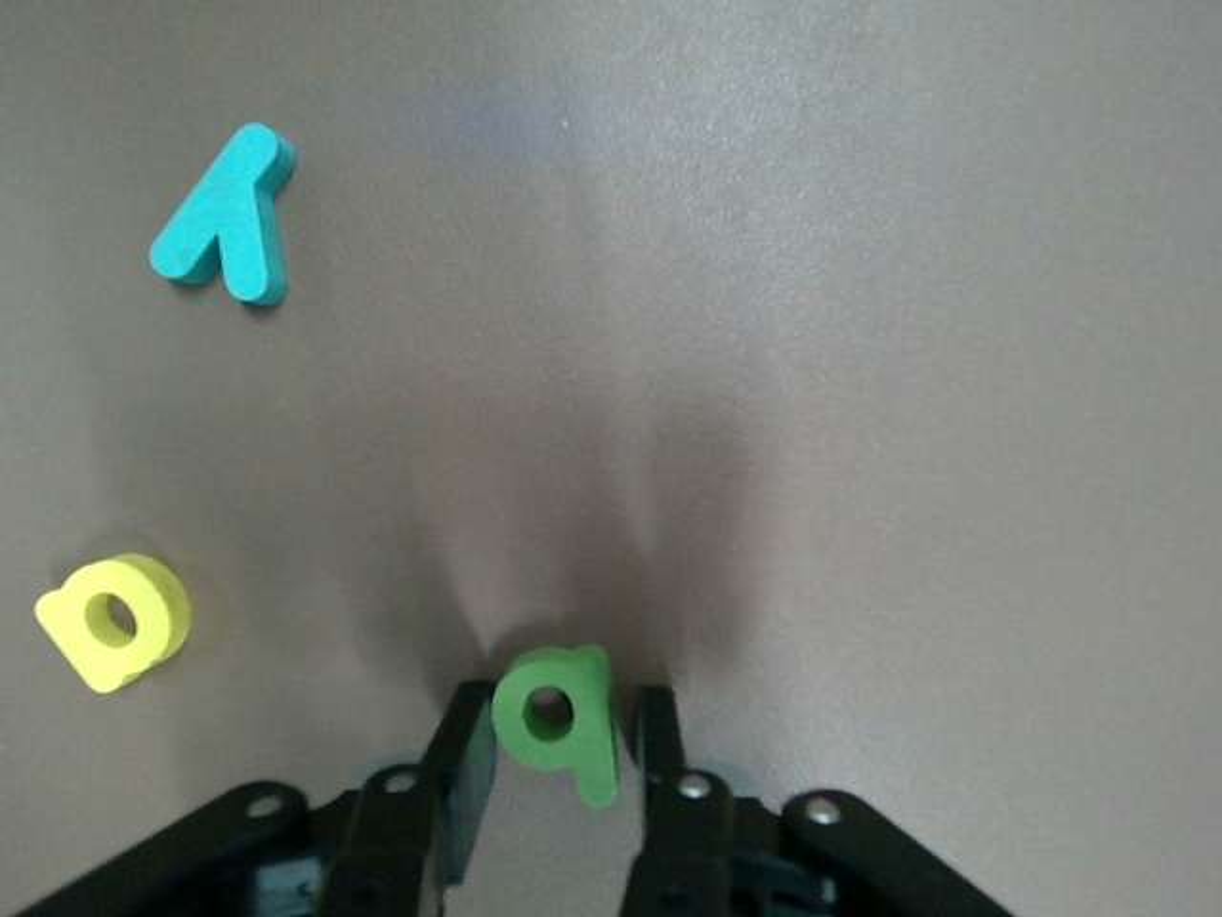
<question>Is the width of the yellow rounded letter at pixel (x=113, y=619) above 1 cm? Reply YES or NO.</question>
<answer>YES</answer>
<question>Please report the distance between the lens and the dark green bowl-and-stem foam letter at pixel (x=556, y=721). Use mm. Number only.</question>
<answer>158</answer>
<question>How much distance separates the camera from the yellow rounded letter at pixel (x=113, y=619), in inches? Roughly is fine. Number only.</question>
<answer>6</answer>
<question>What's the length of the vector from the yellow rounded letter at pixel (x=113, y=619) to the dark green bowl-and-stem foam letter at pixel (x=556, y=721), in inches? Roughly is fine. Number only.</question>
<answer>4</answer>
